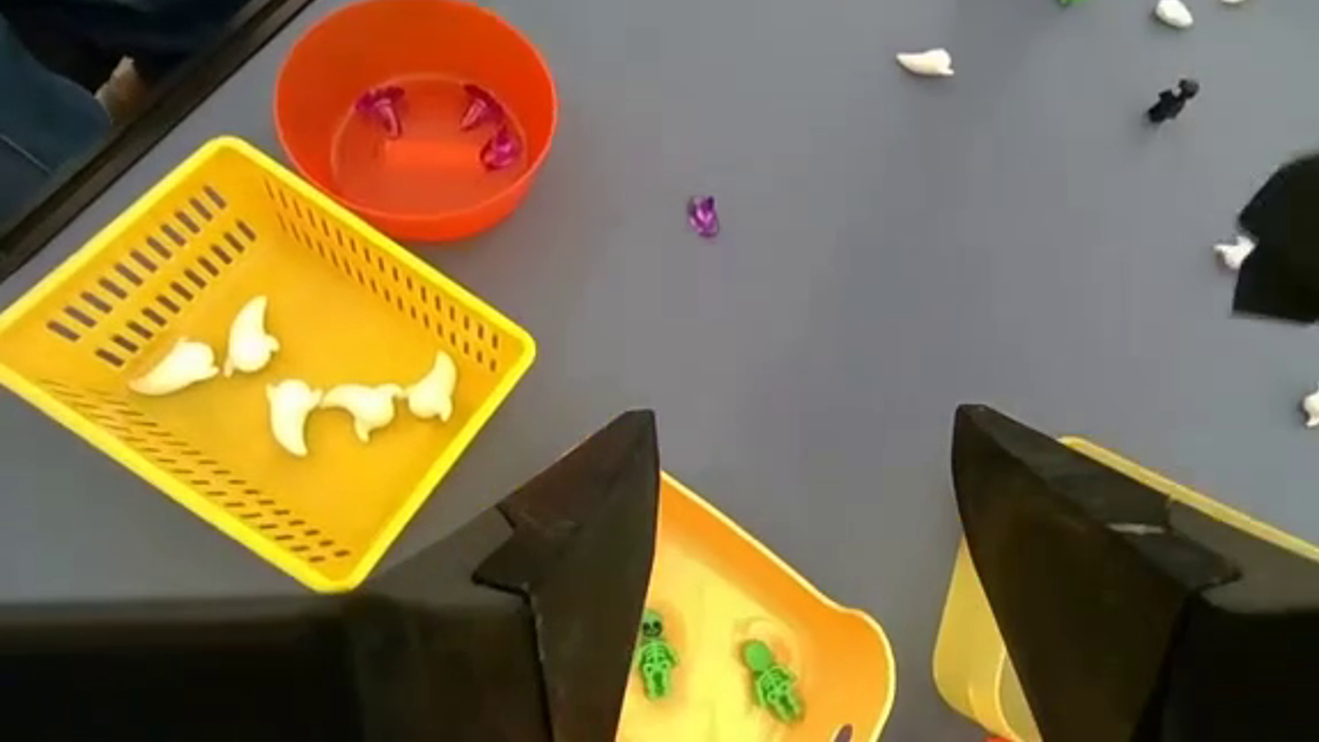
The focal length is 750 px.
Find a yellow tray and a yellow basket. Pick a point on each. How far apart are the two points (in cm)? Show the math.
Yellow tray: at (727, 596), depth ≈ 33.0 cm
Yellow basket: at (233, 235), depth ≈ 31.7 cm
Offset across the image ≈ 26.3 cm
Depth offset = 33.0 − 31.7 = 1.3 cm
Distance = √(offset across the image² + depth offset²) = √(26.3² + 1.3²) = 26.3 cm
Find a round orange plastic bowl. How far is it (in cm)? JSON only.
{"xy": [426, 44], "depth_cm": 36.2}
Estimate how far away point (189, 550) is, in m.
0.291
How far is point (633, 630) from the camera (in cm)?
9.1
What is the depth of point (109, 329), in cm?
28.6
